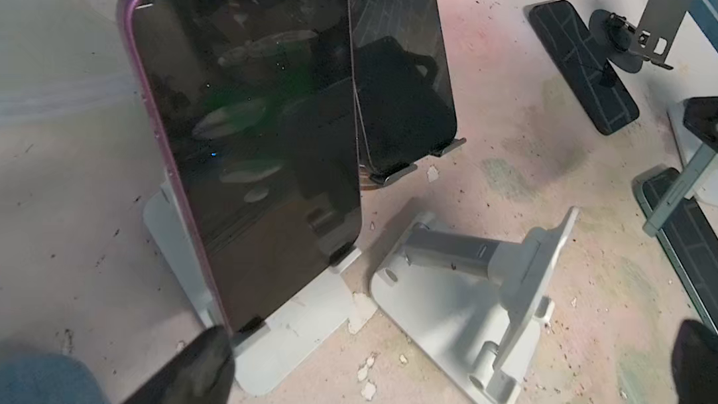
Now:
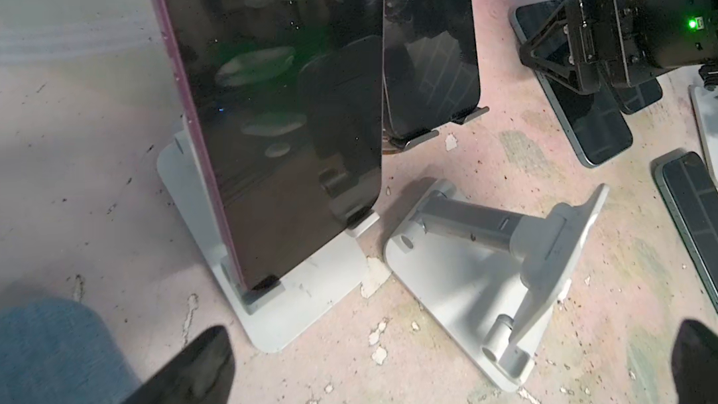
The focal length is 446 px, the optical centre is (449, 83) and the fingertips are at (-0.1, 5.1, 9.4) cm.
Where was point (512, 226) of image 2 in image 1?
[489, 252]
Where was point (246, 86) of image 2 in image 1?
[221, 138]
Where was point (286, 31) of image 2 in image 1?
[272, 73]
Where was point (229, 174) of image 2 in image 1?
[220, 219]
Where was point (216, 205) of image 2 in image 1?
[199, 251]
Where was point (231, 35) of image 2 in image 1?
[223, 79]
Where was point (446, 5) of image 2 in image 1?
[418, 43]
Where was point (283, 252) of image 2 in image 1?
[268, 293]
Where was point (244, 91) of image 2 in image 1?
[219, 142]
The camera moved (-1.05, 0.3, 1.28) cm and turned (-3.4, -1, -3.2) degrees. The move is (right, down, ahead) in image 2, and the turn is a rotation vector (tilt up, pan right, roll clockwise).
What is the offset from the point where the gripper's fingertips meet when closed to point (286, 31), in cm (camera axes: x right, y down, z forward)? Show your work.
Match in image 1: (272, 73)
Lens distortion: small
Corrected for the turn = (272, 73) rotated by (3.4, 1, 3.2) degrees = (282, 37)
Shift in y = 37 - 31 = 6 px, too small to triangulate
Depth by eye ≈ 13.7 cm
Right of the camera = (x - centre x) · depth / focal length = (286 - 449) · 13.7 / 446 = -5.0 cm
Down from the camera = (y - centre y) · depth / focal length = (31 - 83) · 13.7 / 446 = -1.6 cm
Offset = (right, down, depth) - fingertips = (-5.0, -1.6, 13.7) - (-0.1, 5.1, 9.4) = (-4.9, -6.7, 4.3) cm
Between the fingers? no
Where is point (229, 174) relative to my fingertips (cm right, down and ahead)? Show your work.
Match in image 1: (220, 219)
Lens distortion: small, but non-square pixels can throw off triangulation
Depth by eye ≈ 14.5 cm
Right of the camera ≈ -7.1 cm
Down from the camera ≈ 2.7 cm
Offset = (right, down, depth) - fingertips = (-7.1, 2.7, 14.5) - (-0.1, 5.1, 9.4) = (-7.0, -2.4, 5.1) cm
Between the fingers? no
